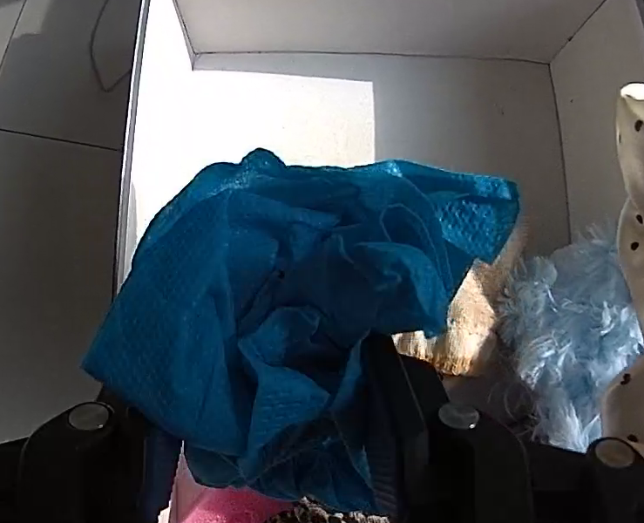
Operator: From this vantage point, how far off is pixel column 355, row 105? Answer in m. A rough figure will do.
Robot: Pixel column 355, row 105 has a depth from the camera of 0.26 m.
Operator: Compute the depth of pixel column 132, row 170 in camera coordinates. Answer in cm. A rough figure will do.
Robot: The depth of pixel column 132, row 170 is 16 cm.
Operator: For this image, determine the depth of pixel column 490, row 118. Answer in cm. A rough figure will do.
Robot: Pixel column 490, row 118 has a depth from the camera of 26 cm.
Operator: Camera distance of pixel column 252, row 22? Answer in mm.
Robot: In camera coordinates, pixel column 252, row 22 has a depth of 231 mm.
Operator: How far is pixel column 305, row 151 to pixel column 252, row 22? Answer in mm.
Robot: The Euclidean distance from pixel column 305, row 151 to pixel column 252, row 22 measures 68 mm.
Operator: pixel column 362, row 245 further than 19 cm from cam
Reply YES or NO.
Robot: NO
